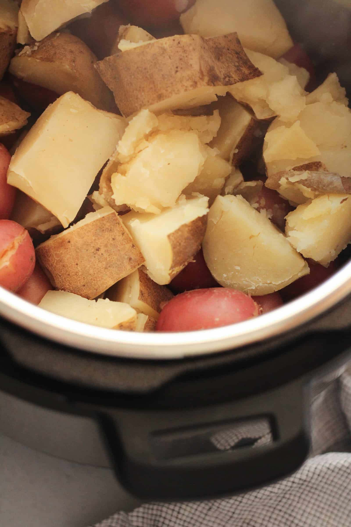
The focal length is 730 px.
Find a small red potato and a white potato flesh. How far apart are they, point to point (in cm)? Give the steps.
Small red potato: at (206, 309), depth ≈ 39.7 cm
White potato flesh: at (64, 155), depth ≈ 41.4 cm
Difference across the image ≈ 11.8 cm
Depth difference = 41.4 - 39.7 = 1.7 cm
Total distance = sqrt(difference across the image^2 + depth difference^2) = sqrt(11.8^2 + 1.7^2) = 11.9 cm
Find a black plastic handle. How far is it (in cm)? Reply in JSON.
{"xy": [208, 465], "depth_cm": 34.8}
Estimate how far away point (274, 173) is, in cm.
43.2
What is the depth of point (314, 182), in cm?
41.5
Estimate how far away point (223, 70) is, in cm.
41.9
